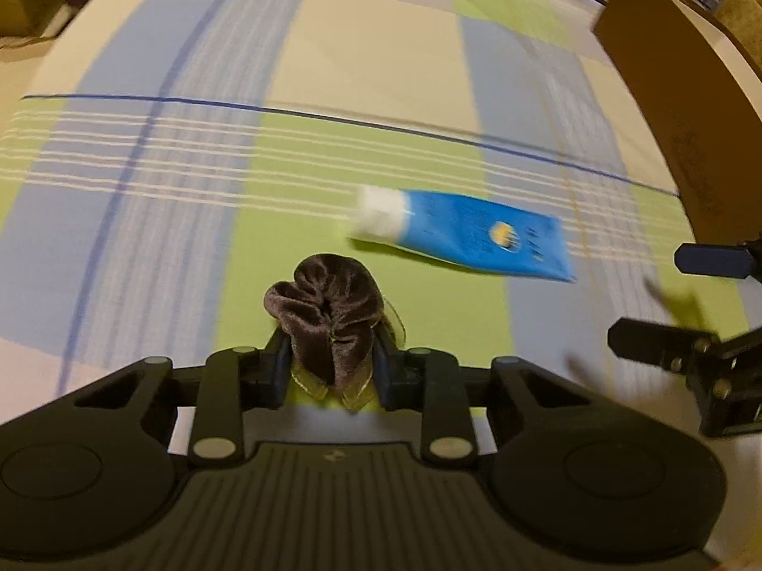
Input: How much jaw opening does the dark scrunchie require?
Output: roughly 3.9 cm
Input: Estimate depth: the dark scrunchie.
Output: That's 14.1 cm.
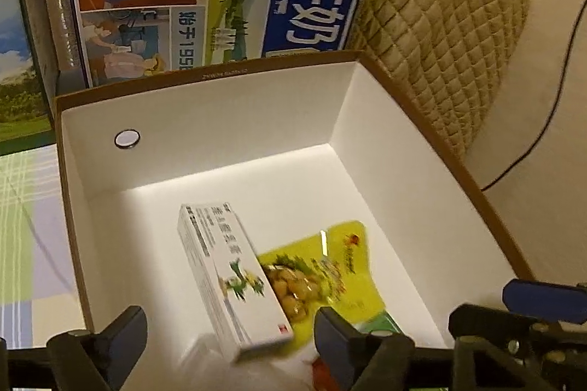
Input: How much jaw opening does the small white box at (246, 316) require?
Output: roughly 4.4 cm
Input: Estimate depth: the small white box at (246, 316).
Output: That's 24.4 cm.
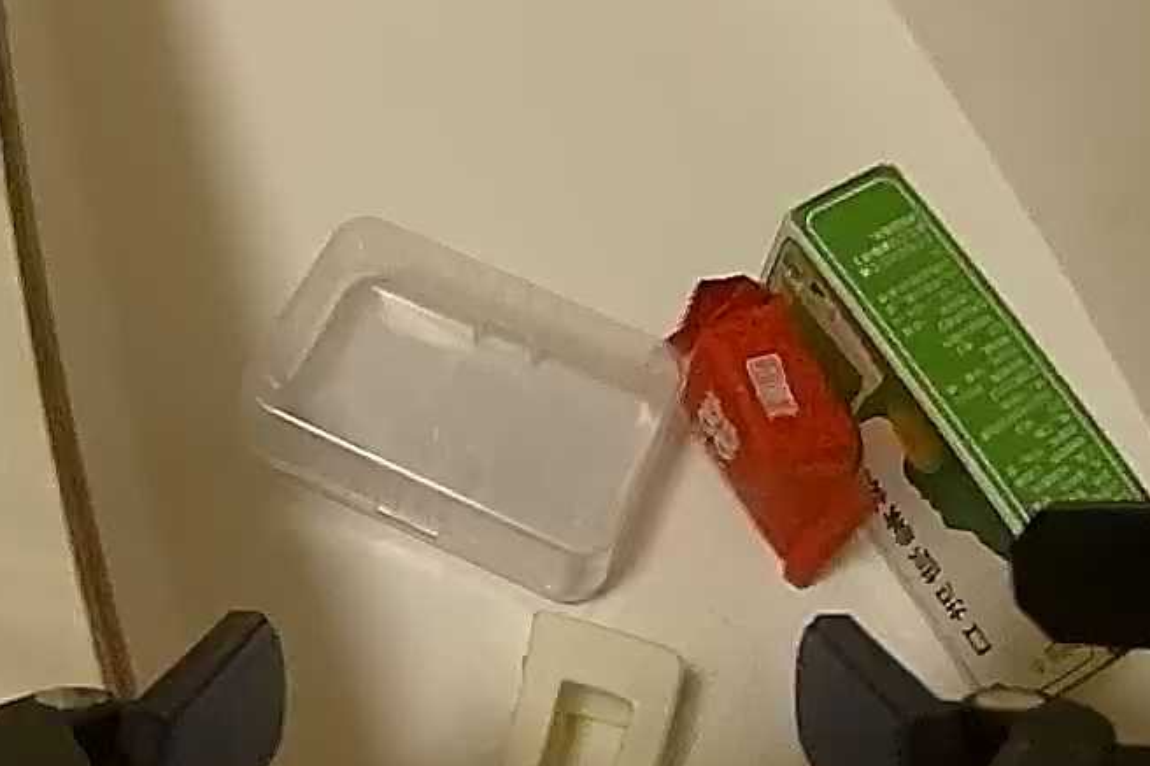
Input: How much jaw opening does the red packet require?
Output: roughly 3.0 cm
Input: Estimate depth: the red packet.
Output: That's 26.9 cm.
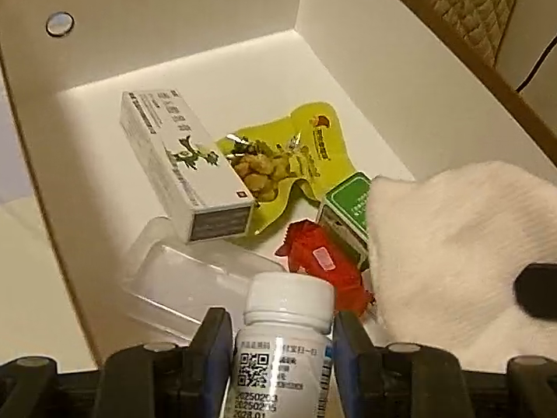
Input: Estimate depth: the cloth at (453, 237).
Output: That's 19.2 cm.
